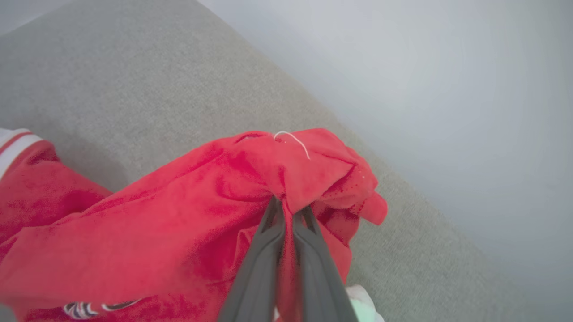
Q: Let me check the distance from point (77, 60) to point (143, 114). (Unit: centimeters) Tell me briefly.
A: 12.6 centimetres
Q: Work out how far point (203, 68) is from point (224, 87). (Unit: centimeters) Tell me briefly.
A: Just about 4.3 centimetres.
Q: What is the Euclidean distance between point (107, 49) and point (141, 132)? (Unit: centimeters) Tell me briefly.
A: 14.3 centimetres or so.
Q: Estimate how far from the lens point (141, 132) is. (Unit: centimeters) Tell me briefly.
A: Looks like 22.6 centimetres.
Q: I'd like the distance from the camera to point (143, 114). (Unit: centimeters) Answer in a sentence.
A: The camera is 23.6 centimetres from point (143, 114).
Q: What's the distance from my viewpoint to point (224, 87)? (Unit: centimeters) Answer in a sentence.
A: Its depth is about 27.3 centimetres.
Q: What's the camera's distance to point (77, 60)? (Unit: centimeters) Tell me briefly.
A: 25.7 centimetres or so.
Q: Find the depth of point (94, 73). (Unit: centimeters) Answer in a sentence.
A: It's roughly 25.0 centimetres from the lens.
